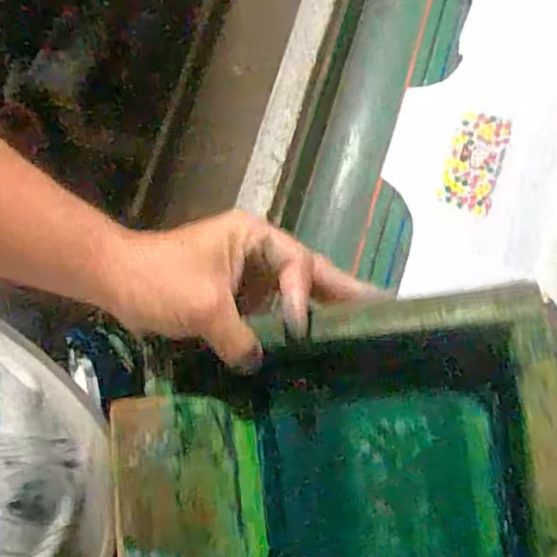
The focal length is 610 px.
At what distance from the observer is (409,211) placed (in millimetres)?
574

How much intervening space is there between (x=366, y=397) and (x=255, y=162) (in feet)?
0.93

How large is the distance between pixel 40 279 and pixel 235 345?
152 mm

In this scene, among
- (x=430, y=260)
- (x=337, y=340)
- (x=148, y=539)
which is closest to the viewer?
(x=148, y=539)

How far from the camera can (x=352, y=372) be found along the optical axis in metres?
0.39

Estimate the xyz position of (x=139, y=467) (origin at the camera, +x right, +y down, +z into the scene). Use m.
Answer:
(-0.081, 0.111, 0.348)

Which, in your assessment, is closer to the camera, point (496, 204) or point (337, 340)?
point (337, 340)

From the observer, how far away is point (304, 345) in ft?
1.25

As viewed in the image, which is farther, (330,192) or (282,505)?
(330,192)

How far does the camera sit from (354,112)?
60.5 cm

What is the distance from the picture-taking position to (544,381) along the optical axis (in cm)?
36.7

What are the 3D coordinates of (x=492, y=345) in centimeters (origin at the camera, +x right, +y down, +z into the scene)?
(13.1, 4.2, 37.1)

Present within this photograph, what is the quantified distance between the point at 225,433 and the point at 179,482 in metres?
0.04

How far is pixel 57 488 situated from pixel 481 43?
22.07 inches

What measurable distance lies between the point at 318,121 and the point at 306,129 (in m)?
0.01

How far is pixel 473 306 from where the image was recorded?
0.36m

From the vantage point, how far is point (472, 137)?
596 millimetres

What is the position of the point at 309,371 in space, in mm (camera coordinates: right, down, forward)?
(20, 60, 389)

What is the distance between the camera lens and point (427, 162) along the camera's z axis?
1.924 ft

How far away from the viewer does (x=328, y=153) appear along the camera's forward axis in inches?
23.46

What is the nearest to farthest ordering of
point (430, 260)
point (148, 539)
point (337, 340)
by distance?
point (148, 539) < point (337, 340) < point (430, 260)

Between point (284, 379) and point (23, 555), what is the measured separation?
0.19 meters
